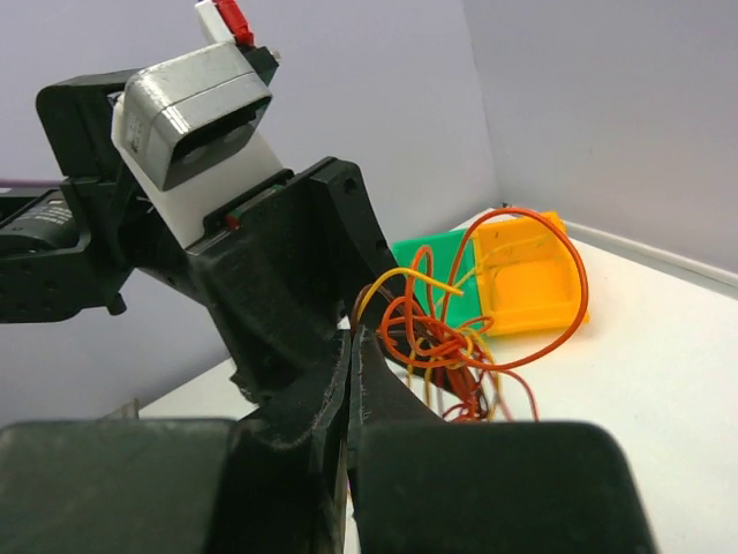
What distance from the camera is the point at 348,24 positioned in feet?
2.14

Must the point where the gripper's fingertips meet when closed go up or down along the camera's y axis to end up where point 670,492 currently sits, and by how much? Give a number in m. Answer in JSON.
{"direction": "down", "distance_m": 0.159}

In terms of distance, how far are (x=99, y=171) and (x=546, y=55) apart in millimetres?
624

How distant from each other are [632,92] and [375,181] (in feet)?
1.26

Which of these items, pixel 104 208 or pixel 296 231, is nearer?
pixel 296 231

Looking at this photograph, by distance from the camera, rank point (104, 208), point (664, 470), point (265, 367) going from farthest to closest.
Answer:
1. point (664, 470)
2. point (104, 208)
3. point (265, 367)

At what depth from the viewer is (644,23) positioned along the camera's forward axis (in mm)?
501

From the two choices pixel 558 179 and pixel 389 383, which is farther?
pixel 558 179

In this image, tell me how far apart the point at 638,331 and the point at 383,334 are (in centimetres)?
44.2

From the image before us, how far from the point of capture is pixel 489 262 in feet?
2.28

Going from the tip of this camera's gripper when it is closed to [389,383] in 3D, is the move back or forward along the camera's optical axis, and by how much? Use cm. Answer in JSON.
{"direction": "back", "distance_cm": 5.3}

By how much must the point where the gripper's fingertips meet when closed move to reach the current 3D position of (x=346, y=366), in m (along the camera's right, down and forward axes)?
(-0.001, 0.001, -0.041)

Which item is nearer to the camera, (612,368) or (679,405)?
(679,405)

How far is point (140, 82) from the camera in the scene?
14.1cm

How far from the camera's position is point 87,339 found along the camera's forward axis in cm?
65.1

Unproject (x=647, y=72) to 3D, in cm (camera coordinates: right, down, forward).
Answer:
(32.3, -24.3, 52.6)

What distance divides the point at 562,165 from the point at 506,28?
0.22 m

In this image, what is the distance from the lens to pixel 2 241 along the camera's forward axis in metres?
0.23

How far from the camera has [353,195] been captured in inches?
8.16

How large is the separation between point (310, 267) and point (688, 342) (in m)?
0.47

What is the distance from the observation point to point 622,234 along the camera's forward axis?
0.68 m

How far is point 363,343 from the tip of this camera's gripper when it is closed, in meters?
0.02

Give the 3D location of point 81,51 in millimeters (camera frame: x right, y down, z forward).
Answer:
(-337, -266, 524)

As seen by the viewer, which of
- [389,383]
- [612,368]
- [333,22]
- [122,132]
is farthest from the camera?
[333,22]

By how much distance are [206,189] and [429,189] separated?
67.3 centimetres

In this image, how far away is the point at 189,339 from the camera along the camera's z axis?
724 millimetres

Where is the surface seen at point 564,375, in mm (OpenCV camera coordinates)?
(216, 107, 508)
